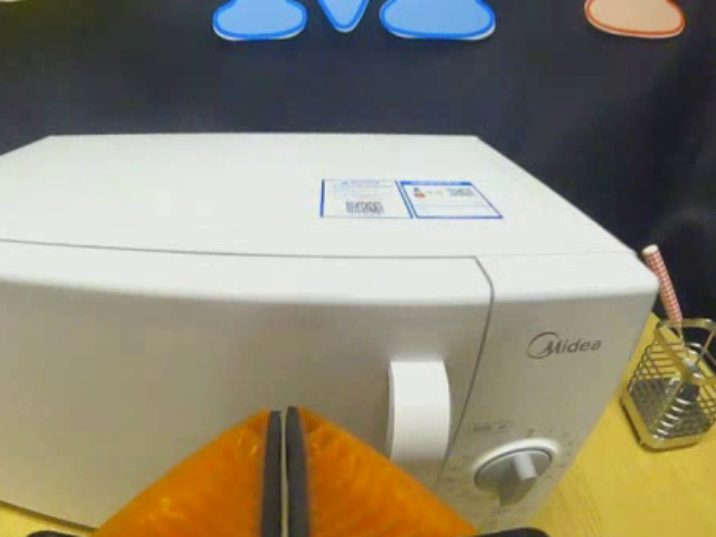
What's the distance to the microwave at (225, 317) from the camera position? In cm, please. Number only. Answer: 16.1
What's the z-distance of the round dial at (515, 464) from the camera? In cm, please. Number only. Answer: 20.8
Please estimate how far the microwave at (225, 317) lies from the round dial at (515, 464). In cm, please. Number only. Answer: 14.8
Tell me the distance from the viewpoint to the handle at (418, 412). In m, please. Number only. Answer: 0.161
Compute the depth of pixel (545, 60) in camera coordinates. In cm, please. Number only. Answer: 57.6
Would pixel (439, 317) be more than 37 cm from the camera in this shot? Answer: No.
